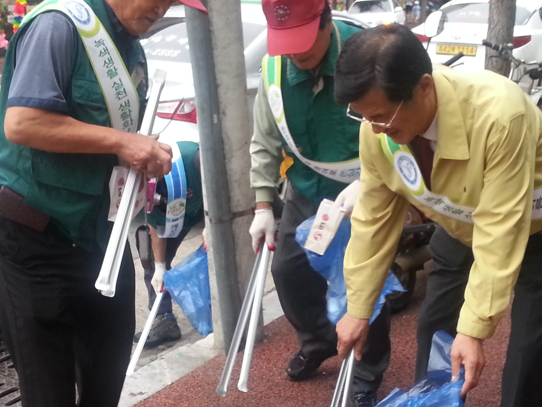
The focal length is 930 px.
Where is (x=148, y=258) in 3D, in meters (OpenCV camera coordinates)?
(-0.64, 0.29, 4.86)

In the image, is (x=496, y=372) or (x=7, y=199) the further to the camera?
(x=496, y=372)

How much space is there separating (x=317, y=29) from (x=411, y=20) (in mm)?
28304

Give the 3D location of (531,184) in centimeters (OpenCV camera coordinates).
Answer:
(69, -5, 246)

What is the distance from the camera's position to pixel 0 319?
3.04m

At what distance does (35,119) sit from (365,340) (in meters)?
1.58

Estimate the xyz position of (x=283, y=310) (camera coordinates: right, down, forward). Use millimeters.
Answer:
(58, 474, 4134)

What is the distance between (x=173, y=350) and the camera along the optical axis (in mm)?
4611

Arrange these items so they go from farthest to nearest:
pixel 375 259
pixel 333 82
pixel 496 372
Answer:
1. pixel 496 372
2. pixel 333 82
3. pixel 375 259

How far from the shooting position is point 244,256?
4.55 m

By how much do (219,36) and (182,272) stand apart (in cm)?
107

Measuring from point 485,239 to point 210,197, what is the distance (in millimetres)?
2098

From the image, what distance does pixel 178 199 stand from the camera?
174 inches

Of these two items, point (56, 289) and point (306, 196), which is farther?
point (306, 196)

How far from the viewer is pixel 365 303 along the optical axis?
2760 millimetres

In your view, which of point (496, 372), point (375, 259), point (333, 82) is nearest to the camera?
point (375, 259)

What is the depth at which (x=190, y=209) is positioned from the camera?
4.56 m

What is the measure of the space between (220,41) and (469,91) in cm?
195

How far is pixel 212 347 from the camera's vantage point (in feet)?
15.1

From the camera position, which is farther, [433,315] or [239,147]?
[239,147]

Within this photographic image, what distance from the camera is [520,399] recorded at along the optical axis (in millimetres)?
2823

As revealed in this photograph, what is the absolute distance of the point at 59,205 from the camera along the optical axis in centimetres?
287

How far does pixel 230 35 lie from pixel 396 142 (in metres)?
1.96
